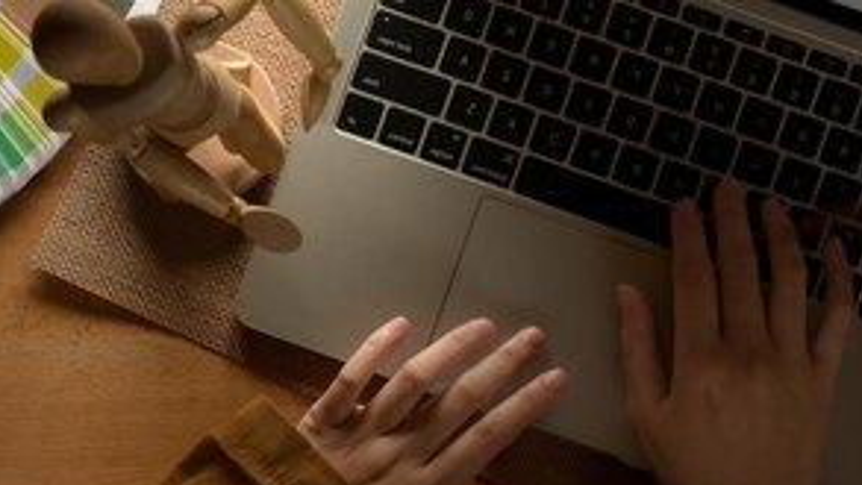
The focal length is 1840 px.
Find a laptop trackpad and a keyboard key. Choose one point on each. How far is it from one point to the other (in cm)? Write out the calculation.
Laptop trackpad: at (563, 307), depth ≈ 78.1 cm
Keyboard key: at (595, 198), depth ≈ 77.4 cm
Difference in the image plane ≈ 4.8 cm
Depth difference = 78.1 − 77.4 = 0.7 cm
Straight-line distance = √(difference in the image plane² + depth difference²) = √(4.8² + 0.7²) = 4.9 cm
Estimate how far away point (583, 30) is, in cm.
77.0
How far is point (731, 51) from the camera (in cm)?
76.6
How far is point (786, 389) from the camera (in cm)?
76.7
